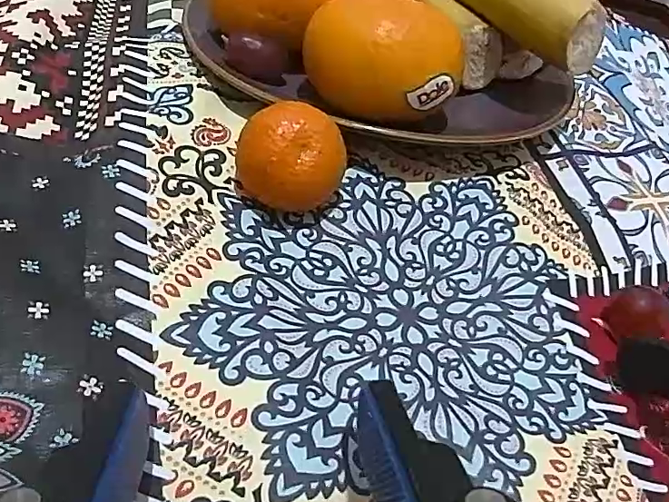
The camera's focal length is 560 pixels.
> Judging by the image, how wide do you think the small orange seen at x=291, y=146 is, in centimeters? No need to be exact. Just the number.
4
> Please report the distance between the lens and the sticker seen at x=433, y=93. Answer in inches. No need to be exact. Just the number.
7
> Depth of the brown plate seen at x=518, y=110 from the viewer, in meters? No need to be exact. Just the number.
0.23
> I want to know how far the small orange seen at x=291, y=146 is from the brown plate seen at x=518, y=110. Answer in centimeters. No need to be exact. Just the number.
12
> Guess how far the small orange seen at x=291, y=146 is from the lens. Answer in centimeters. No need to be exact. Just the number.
18
